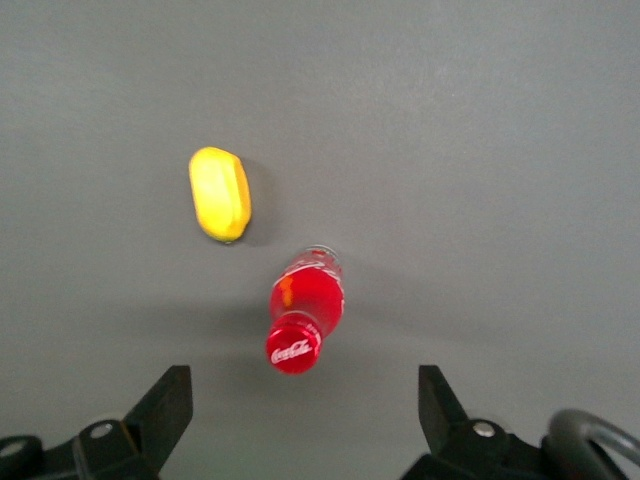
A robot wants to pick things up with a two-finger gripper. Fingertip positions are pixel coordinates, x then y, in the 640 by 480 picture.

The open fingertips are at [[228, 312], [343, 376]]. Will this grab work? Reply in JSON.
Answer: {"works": true}

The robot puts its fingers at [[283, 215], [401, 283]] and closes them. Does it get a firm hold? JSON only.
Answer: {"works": false, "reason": "misses"}

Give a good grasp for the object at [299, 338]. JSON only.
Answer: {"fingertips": [[256, 307], [343, 324]]}

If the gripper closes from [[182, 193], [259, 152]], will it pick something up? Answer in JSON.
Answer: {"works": true}

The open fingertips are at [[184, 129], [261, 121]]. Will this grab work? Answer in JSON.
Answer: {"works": false, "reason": "misses"}

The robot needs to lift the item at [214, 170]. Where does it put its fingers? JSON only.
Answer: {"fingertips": [[192, 200], [261, 191]]}

